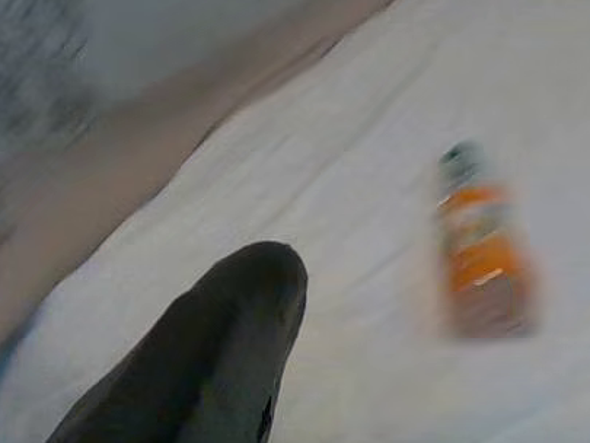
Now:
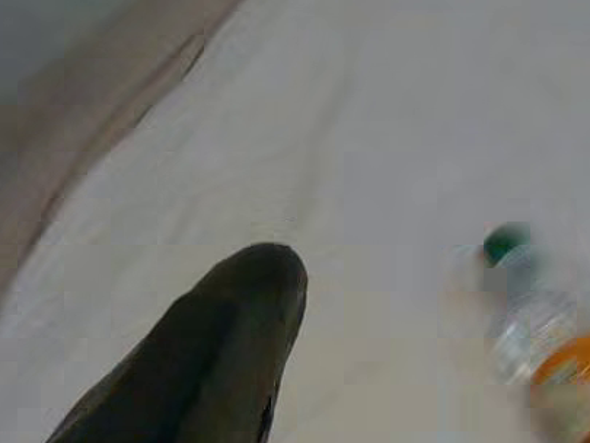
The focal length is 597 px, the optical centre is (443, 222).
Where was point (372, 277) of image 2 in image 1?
[391, 171]
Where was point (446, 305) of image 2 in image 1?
[426, 187]
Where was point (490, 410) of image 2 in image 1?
[423, 231]
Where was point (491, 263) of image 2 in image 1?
[449, 160]
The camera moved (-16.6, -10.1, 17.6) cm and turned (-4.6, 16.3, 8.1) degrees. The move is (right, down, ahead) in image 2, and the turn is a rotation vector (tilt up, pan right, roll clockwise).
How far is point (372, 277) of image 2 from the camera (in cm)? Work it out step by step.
Same point in image 1: (391, 171)
Lens distortion: small
Corrected for the turn = (391, 171) rotated by (4.6, -16.3, -8.1) degrees = (198, 138)
Parallax in x = 198 - 372 = -174 px
Pixels from centre = 198 - 443 = -245 px
Depth = (focal length * move right - pixels from centre * move ahead) / parallax = (597 * (-16.6) - (-245) * 17.6) / (-174) = (-9910.2 - (-4312)) / (-174) = -5598.2 / (-174) = 32.2 cm
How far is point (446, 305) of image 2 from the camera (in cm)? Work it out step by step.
Same point in image 1: (426, 187)
Lens distortion: small
Corrected for the turn = (426, 187) rotated by (4.6, -16.3, -8.1) degrees = (241, 151)
Parallax in x = 241 - 446 = -205 px
Pixels from centre = 241 - 443 = -202 px
Depth = (focal length * move right - pixels from centre * move ahead) / parallax = (597 * (-16.6) - (-202) * 17.6) / (-205) = (-9910.2 - (-3555.2)) / (-205) = -6355 / (-205) = 31.0 cm
